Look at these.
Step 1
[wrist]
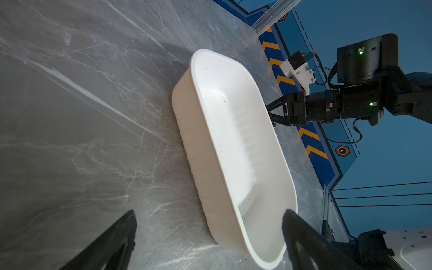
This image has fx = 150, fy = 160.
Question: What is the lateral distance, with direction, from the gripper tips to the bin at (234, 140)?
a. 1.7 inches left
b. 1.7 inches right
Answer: b. 1.7 inches right

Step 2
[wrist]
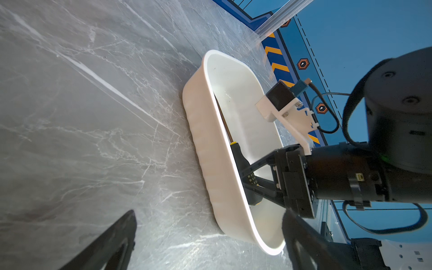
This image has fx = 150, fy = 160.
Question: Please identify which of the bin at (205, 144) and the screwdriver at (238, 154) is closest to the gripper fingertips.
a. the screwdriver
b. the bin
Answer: b. the bin

